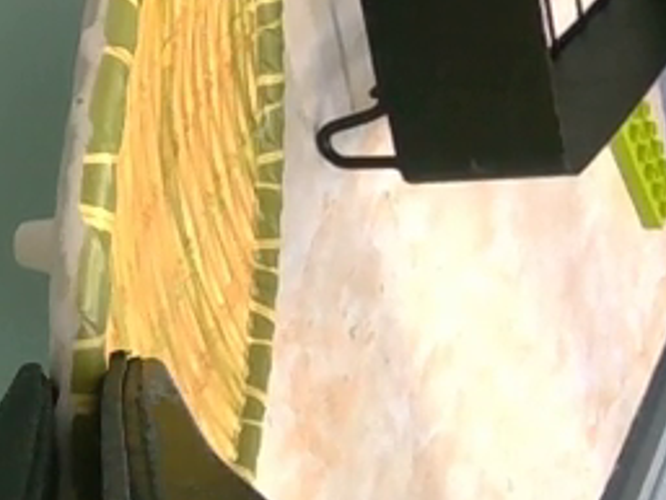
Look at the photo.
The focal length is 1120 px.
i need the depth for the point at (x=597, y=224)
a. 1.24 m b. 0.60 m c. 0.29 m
b. 0.60 m
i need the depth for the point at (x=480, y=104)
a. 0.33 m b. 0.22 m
a. 0.33 m
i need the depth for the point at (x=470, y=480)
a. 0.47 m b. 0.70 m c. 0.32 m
a. 0.47 m
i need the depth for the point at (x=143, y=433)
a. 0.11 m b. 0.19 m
a. 0.11 m
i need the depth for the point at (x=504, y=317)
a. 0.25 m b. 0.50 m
b. 0.50 m
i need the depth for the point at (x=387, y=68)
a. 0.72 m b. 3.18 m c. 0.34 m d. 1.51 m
c. 0.34 m
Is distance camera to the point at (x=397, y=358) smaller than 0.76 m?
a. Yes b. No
a. Yes
